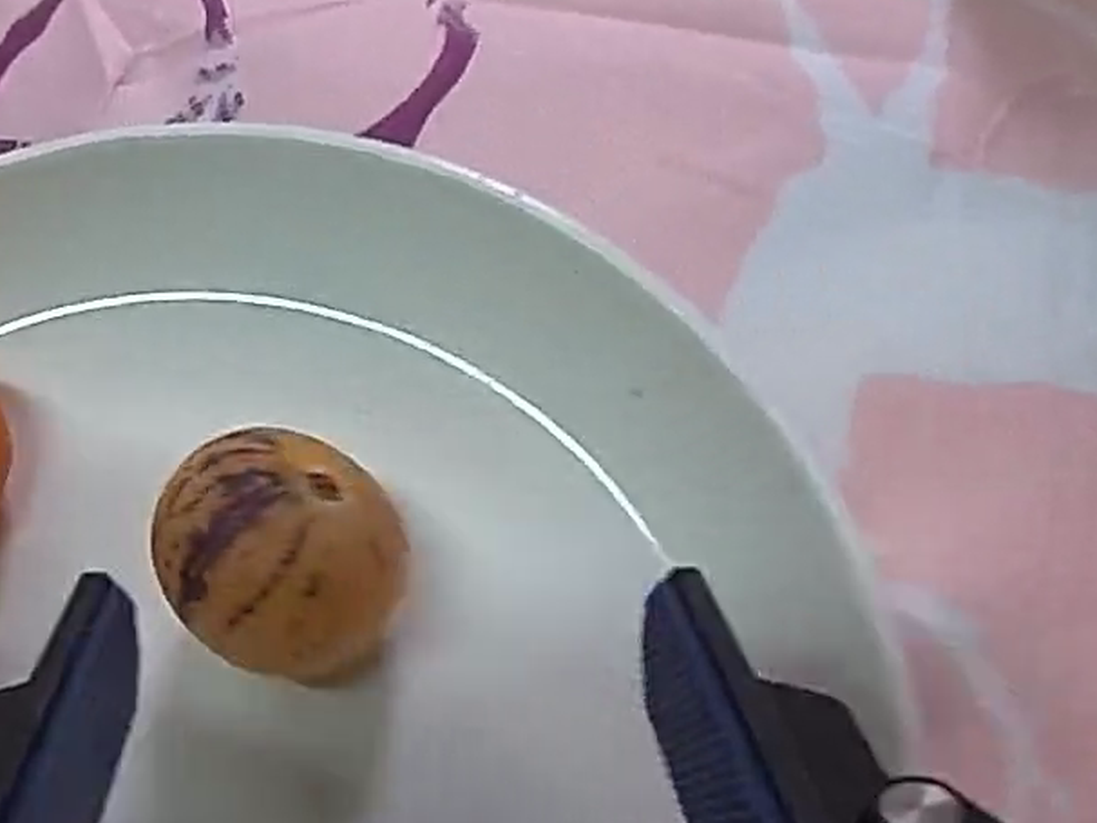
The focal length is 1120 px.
Tell me the width of the speckled tan fruit in the real world.
Answer:
41 mm
What distance is the speckled tan fruit from the camera at?
Answer:
162 mm
